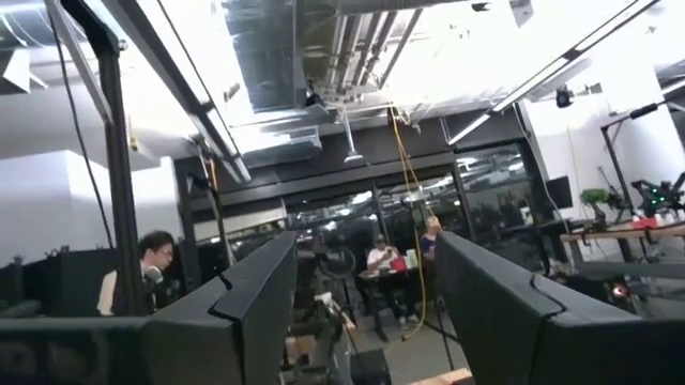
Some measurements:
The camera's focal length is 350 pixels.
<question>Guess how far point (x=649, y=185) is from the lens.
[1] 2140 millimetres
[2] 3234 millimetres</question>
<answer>2</answer>
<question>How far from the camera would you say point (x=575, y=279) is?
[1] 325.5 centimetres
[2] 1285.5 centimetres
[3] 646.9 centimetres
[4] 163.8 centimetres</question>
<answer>1</answer>
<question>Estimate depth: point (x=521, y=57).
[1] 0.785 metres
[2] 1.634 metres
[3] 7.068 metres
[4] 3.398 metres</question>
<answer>4</answer>
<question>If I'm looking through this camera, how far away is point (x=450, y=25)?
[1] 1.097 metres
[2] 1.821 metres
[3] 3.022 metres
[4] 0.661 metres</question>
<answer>3</answer>
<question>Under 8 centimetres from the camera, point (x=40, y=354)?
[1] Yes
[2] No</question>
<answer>1</answer>
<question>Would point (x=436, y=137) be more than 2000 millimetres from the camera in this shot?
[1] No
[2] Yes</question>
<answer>2</answer>
